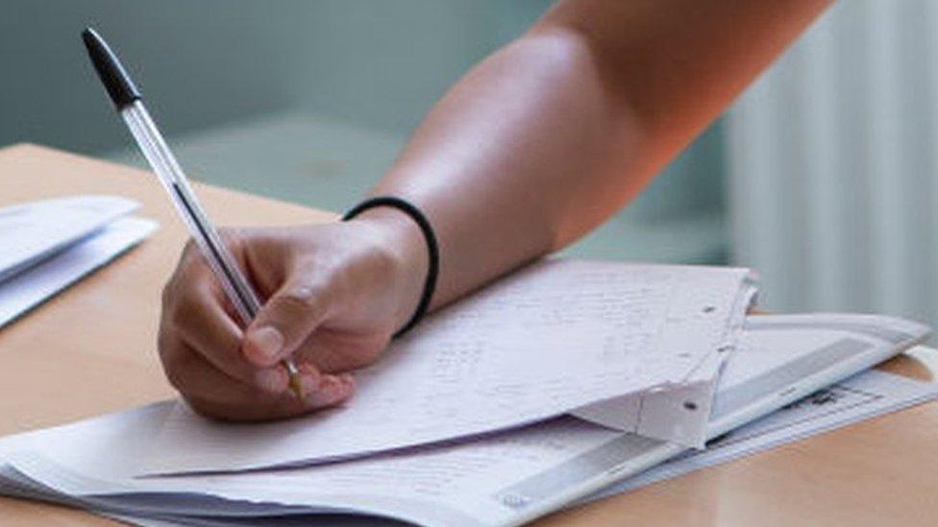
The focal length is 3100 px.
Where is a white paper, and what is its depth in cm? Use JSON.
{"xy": [492, 366], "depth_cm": 105.3}
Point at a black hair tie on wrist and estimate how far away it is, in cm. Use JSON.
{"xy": [430, 249], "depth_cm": 113.3}
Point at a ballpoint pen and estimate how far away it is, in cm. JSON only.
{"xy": [177, 183], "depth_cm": 106.6}
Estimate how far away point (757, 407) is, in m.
1.013
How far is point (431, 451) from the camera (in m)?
0.989
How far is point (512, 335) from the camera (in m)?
1.085
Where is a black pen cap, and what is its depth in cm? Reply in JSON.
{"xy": [110, 70], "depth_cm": 106.8}
